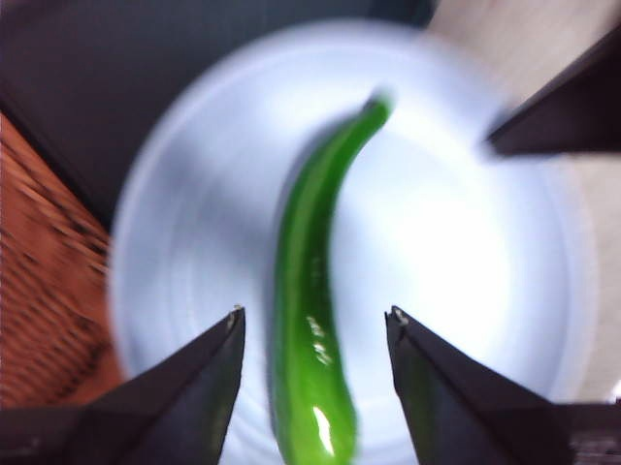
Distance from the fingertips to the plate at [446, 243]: 6.0 inches.
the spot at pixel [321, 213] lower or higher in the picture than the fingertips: Higher.
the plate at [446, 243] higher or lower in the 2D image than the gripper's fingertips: Higher.
